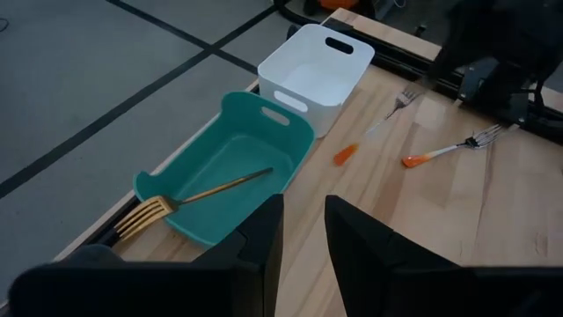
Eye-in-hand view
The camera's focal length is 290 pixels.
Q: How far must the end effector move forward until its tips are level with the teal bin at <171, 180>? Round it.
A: 23 cm
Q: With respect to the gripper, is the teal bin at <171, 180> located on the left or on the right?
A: left
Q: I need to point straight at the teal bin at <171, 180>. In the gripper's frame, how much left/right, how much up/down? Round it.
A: 15 cm to the left, 9 cm down
